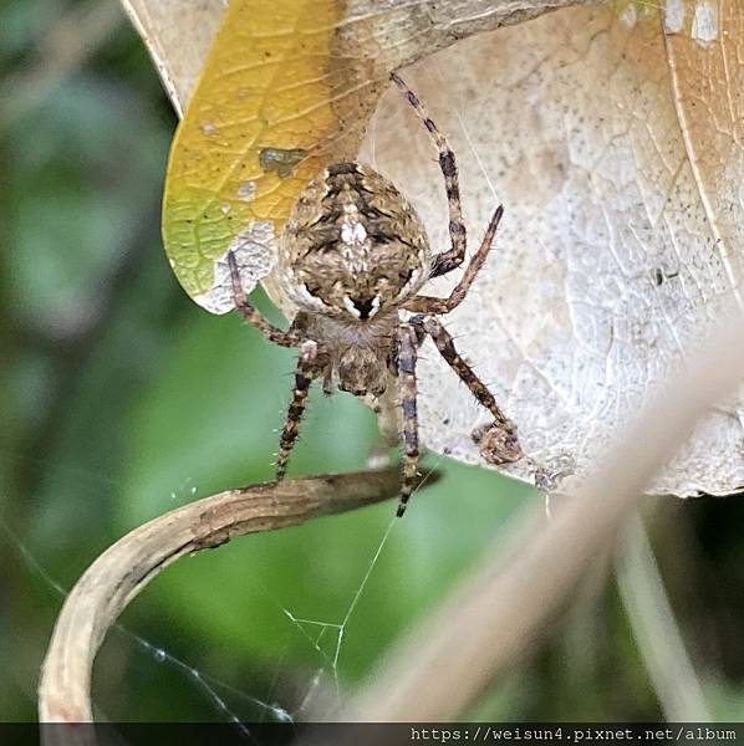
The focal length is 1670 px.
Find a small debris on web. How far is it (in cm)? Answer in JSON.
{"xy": [498, 443], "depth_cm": 7.2}
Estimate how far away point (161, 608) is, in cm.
9.3
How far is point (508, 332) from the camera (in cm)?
7.3
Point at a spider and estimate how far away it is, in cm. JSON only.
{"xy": [370, 294], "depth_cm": 7.8}
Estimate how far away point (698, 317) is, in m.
0.07
